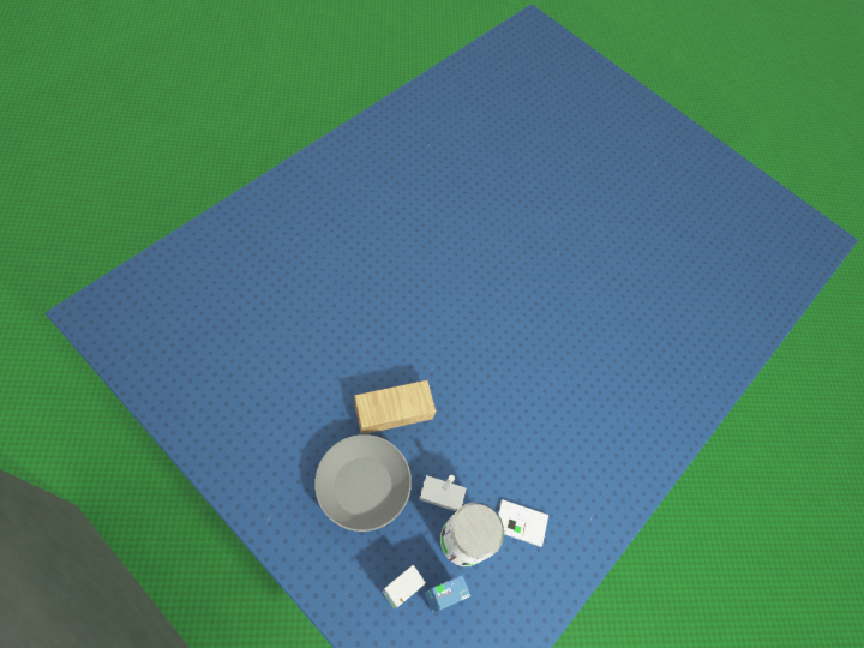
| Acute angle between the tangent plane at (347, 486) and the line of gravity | 90 degrees |
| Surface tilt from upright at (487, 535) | 90 degrees |
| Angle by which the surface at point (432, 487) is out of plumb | 90 degrees |
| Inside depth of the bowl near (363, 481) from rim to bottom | 0.03 metres |
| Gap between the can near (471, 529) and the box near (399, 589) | 0.05 metres |
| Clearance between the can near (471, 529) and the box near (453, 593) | 0.02 metres |
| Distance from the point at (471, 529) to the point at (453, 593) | 0.08 metres |
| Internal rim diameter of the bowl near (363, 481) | 0.14 metres |
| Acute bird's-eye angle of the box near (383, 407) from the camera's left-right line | 15 degrees |
